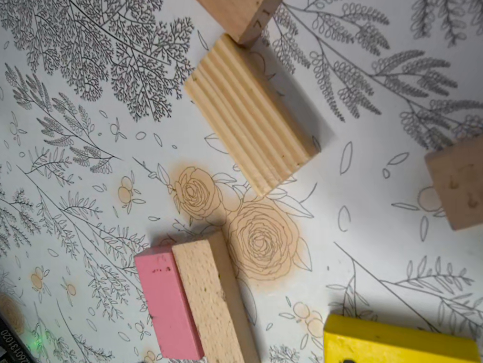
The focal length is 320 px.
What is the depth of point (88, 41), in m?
0.184
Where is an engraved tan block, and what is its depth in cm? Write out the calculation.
Pixel: (234, 96)
Endpoints: (204, 58), (290, 175)
Size in pixels = √((290 − 204)² + (175 − 58)²) = 145 px
Actual size ≈ 6.0 cm
Depth = focal length × actual size / size in pixels = 320 × 6.0 / 145 = 13.2 cm
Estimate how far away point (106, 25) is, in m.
0.176
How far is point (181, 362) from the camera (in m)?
0.208
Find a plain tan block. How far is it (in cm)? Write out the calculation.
Pixel: (202, 259)
Endpoints: (194, 319), (243, 304)
Size in pixels = √((243 − 194)² + (319 − 304)²) = 51 px
Actual size ≈ 2.8 cm
Depth = focal length × actual size / size in pixels = 320 × 2.8 / 51 = 17.6 cm
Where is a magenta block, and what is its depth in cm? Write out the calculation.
Pixel: (158, 273)
Endpoints: (151, 248), (184, 359)
Size in pixels = √((184 − 151)² + (359 − 248)²) = 116 px
Actual size ≈ 6.4 cm
Depth = focal length × actual size / size in pixels = 320 × 6.4 / 116 = 17.7 cm
